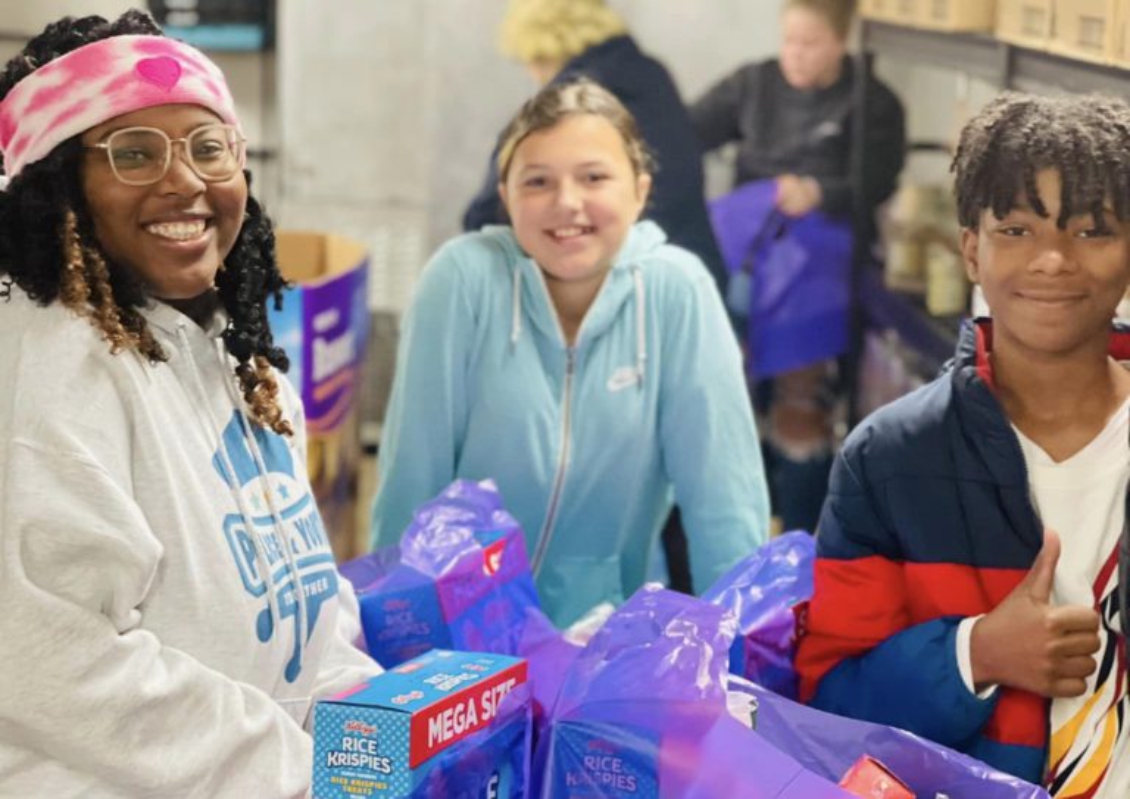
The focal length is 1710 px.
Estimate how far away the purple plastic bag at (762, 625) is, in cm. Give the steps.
Endpoints: (796, 530), (772, 691)
True size: about 22.8 cm
Size in pixels = sqrt((796 - 772)^2 + (691 - 530)^2) = 163 px
Depth = focal length * true size / size in pixels = 1710 * 22.8 / 163 = 239.2 cm
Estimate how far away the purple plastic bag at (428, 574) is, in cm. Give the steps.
Endpoints: (343, 573), (532, 574)
True size: about 26.8 cm
Size in pixels = sqrt((532 - 343)^2 + (574 - 573)^2) = 189 px
Depth = focal length * true size / size in pixels = 1710 * 26.8 / 189 = 242.5 cm
